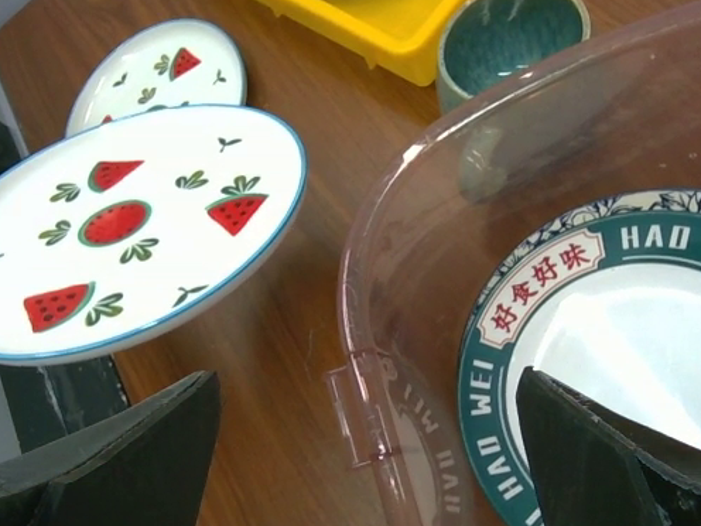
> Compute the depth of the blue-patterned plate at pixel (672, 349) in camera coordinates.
297 mm
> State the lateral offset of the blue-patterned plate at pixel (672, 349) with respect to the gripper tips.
163 mm to the right
